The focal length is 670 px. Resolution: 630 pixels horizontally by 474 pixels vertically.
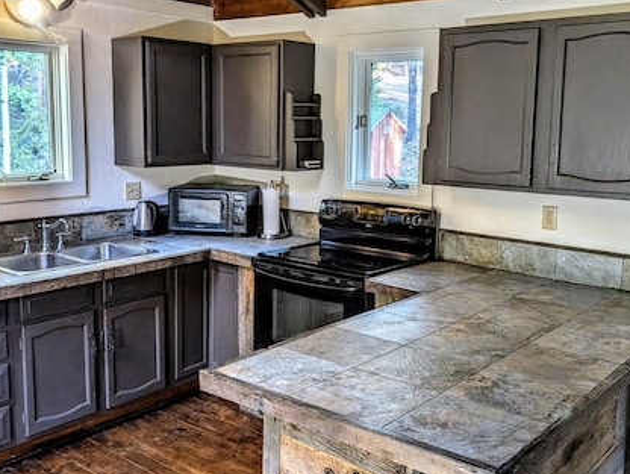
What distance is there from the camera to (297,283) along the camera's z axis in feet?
11.0

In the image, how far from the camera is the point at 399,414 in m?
1.68

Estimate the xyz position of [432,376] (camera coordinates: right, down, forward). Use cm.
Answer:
(34, 40, 193)

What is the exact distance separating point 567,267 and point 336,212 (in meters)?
1.27

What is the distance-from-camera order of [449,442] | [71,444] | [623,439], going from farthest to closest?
[71,444], [623,439], [449,442]

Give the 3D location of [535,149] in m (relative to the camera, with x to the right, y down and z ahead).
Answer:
(0.93, -0.37, 2.84)

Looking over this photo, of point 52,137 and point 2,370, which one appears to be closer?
point 2,370

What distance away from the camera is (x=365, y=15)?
3666 millimetres

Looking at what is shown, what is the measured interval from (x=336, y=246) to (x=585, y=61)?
1626 millimetres

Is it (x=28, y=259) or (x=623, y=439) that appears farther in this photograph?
(x=28, y=259)

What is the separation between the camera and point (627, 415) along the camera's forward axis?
2.76 metres

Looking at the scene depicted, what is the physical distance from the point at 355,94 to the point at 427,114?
521mm

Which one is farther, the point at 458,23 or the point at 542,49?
the point at 458,23

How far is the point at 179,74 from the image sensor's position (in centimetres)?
383

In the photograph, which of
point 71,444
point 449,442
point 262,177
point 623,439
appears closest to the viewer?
point 449,442

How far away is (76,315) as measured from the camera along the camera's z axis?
10.5ft

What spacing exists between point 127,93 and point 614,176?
8.41 ft

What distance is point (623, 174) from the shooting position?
2.63m

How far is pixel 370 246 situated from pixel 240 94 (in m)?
1.19

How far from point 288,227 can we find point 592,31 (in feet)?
7.03

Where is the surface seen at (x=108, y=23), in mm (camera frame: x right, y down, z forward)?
(-1186, -1224, 3756)

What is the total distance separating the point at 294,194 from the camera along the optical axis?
4.16 meters

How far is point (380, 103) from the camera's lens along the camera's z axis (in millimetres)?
3744
